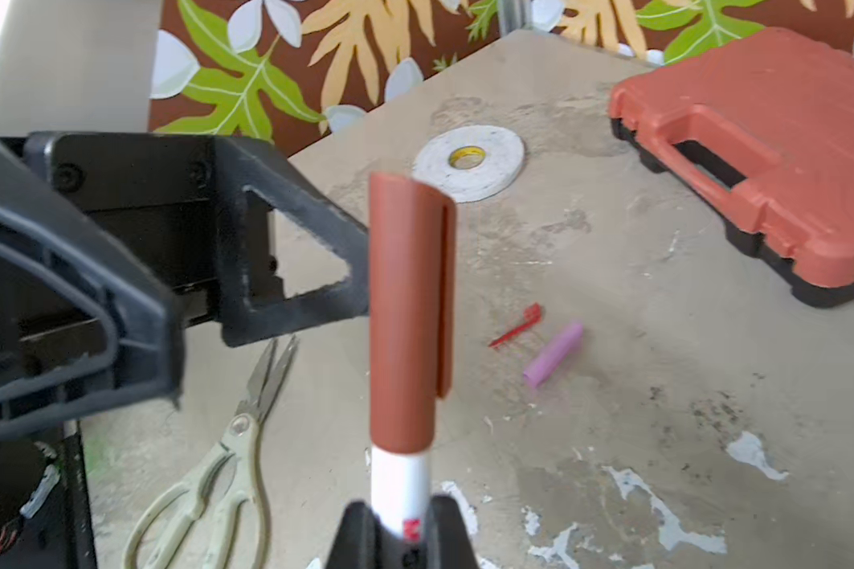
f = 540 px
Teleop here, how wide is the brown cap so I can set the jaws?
To grasp the brown cap, the gripper must open about 13mm.

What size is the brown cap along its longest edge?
The overall length of the brown cap works out to 40mm.

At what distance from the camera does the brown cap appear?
Along the camera's viewing axis, the brown cap is 82mm out.

